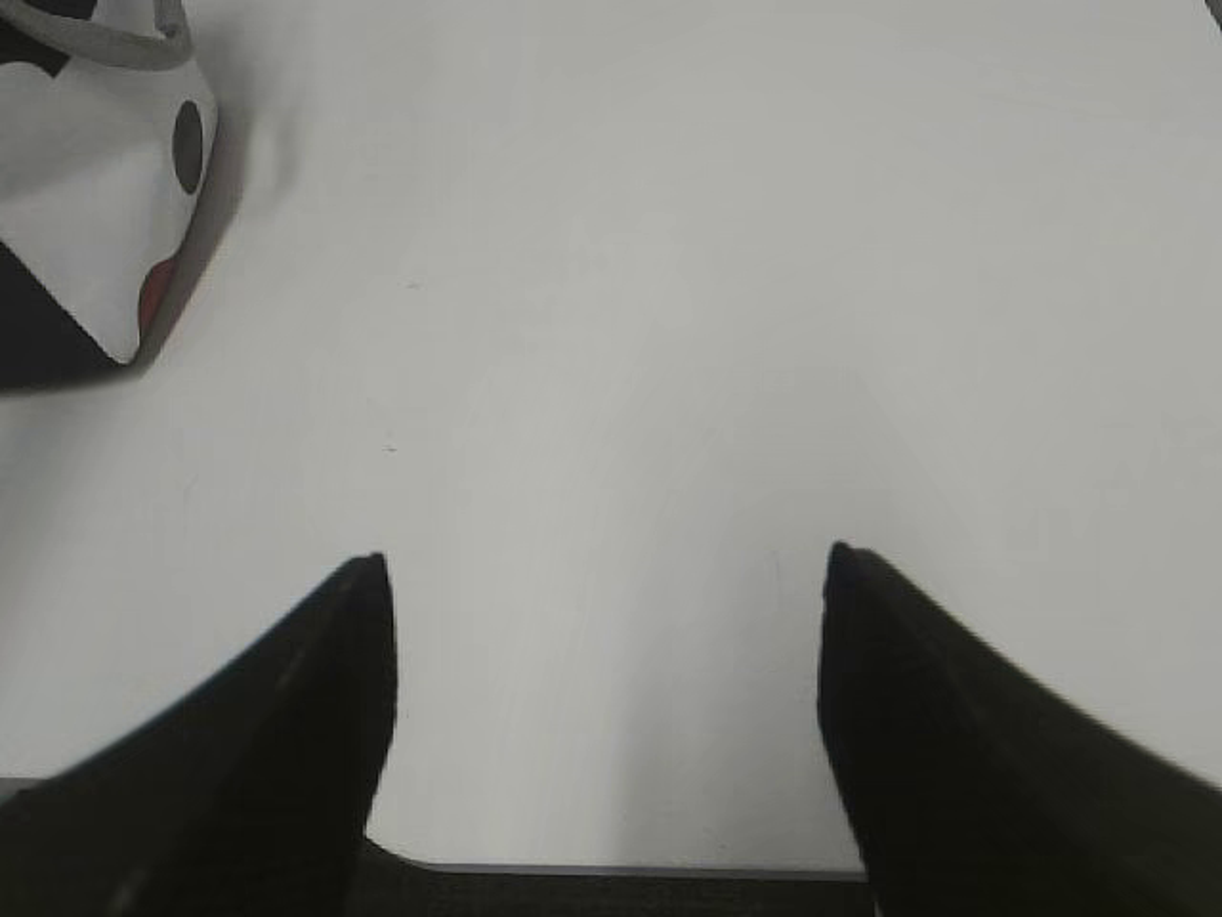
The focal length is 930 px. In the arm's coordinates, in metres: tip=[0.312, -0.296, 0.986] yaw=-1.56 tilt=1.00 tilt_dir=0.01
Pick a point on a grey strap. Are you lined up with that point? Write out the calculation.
Grey strap: pixel (107, 46)
Where the gripper would land if lowered vertically: (602, 872)
Offset right in the image ≈ -0.205 m
Offset up in the image ≈ 0.312 m
Image right, in the arm's axes = (cos(yaw), sin(yaw)) = (cos(-1.56), sin(-1.56)) = (0.011, -1.000)
Image up, in the arm's axes = (-sin(yaw), cos(yaw)) = (1.000, 0.011)
Move = offset right × image right + offset up × image up = -0.205 × (0.011, -1.000) + 0.312 × (1.000, 0.011) = (0.310, 0.208) m
Goal = tip + move = (0.312, -0.296) + (0.310, 0.208) = (0.622, -0.088) m
Distance to move = √(0.310² + 0.208²) = 0.373 m
Lined up (within 0.02 m)? 0.373 ≥ 0.02, so no
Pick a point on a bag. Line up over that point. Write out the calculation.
Bag: pixel (107, 106)
Where the gripper would land if lowered vertically: (602, 872)
Offset right in the image ≈ -0.216 m
Offset up in the image ≈ 0.309 m
Image right, in the arm's axes = (cos(yaw), sin(yaw)) = (cos(-1.56), sin(-1.56)) = (0.011, -1.000)
Image up, in the arm's axes = (-sin(yaw), cos(yaw)) = (1.000, 0.011)
Move = offset right × image right + offset up × image up = -0.216 × (0.011, -1.000) + 0.309 × (1.000, 0.011) = (0.307, 0.219) m
Goal = tip + move = (0.312, -0.296) + (0.307, 0.219) = (0.619, -0.077) m
Distance to move = √(0.307² + 0.219²) = 0.377 m
Lined up before moving (within 0.02 m)? 0.377 ≥ 0.02, so no
